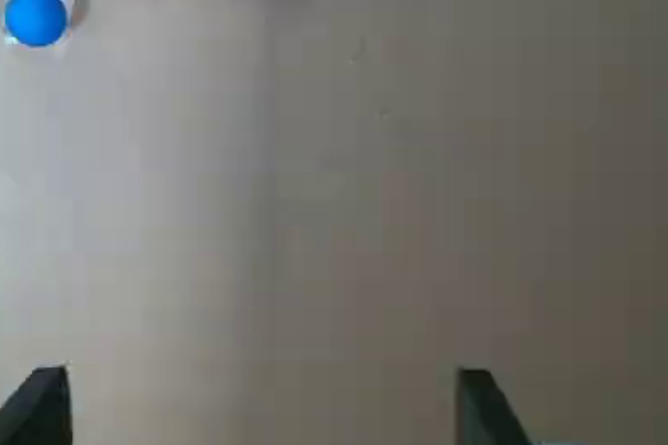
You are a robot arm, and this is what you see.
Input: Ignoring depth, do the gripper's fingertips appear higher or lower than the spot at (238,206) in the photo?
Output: lower
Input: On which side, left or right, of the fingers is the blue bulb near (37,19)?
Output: left
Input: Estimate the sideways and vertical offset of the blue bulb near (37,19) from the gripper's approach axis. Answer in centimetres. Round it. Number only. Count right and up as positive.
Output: [-18, 11]
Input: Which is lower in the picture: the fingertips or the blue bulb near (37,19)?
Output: the fingertips
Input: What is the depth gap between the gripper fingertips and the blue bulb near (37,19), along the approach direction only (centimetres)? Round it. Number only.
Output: 31
